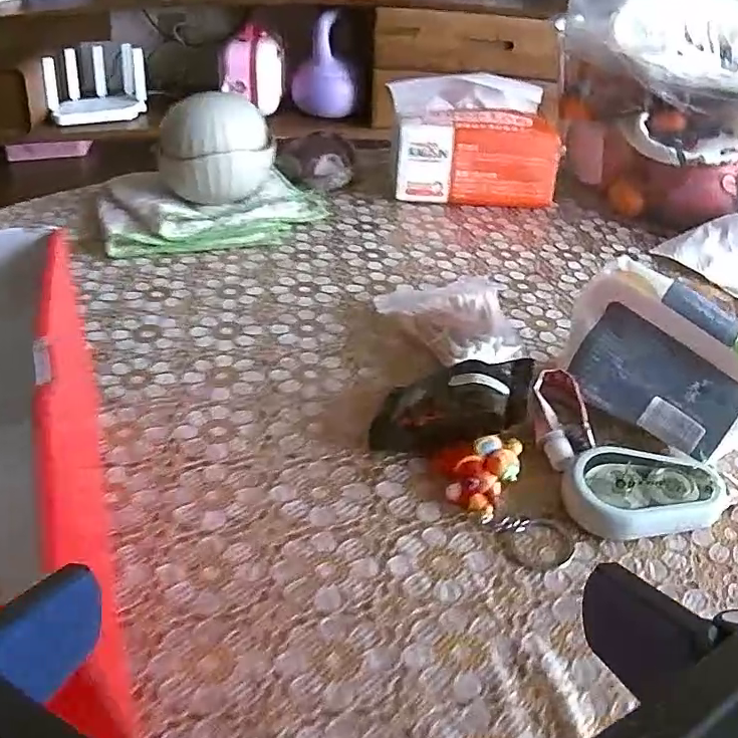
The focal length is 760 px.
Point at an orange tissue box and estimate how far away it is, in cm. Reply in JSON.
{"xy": [473, 150], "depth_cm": 55.1}
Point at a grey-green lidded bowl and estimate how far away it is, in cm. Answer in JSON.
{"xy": [217, 145], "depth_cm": 51.3}
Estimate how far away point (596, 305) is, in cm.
37.8
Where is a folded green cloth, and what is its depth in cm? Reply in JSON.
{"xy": [212, 215], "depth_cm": 53.3}
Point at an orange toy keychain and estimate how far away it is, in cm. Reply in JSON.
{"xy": [478, 471], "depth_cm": 33.3}
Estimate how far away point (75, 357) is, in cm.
30.9
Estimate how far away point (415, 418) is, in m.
0.348
